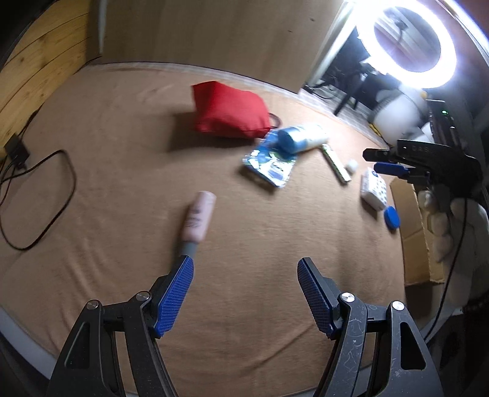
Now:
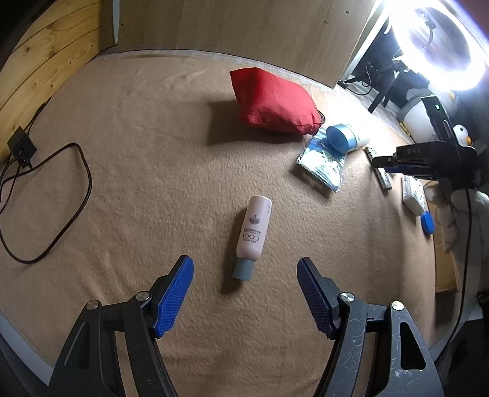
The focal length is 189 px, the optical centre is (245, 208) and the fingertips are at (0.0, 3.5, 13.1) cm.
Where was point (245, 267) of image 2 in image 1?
[188, 249]
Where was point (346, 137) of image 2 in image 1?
[294, 139]
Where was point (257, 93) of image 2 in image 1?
[209, 106]
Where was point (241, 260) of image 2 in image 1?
[185, 242]
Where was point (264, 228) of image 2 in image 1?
[205, 217]
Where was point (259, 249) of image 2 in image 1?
[200, 234]
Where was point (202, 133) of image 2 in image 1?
[164, 141]
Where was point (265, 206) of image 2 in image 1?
[208, 200]
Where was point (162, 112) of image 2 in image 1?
[133, 124]
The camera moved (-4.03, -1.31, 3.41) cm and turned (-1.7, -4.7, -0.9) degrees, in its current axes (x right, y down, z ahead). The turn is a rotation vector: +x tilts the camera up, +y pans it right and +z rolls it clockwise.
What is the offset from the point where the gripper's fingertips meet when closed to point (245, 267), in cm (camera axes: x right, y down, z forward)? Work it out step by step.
Match in image 1: (188, 249)
Lens distortion: too large to triangulate
Depth ~ 14.0 cm
Right of the camera ~ 0.0 cm
Down from the camera ~ 4.6 cm
From the fingertips = (right, down, depth) - fingertips = (0.0, 4.6, 14.0) - (0.0, 3.5, 13.1) = (0.0, 1.1, 0.9) cm
Is that point where the fingertips would close? maybe
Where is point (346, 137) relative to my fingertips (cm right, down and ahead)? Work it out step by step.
Match in image 1: (294, 139)
Lens distortion: too large to triangulate
Depth ~ 20.9 cm
Right of the camera ~ 13.3 cm
Down from the camera ~ -9.3 cm
From the fingertips = (right, down, depth) - fingertips = (13.3, -9.3, 20.9) - (0.0, 3.5, 13.1) = (13.3, -12.8, 7.8) cm
Is that point where the fingertips would close? no
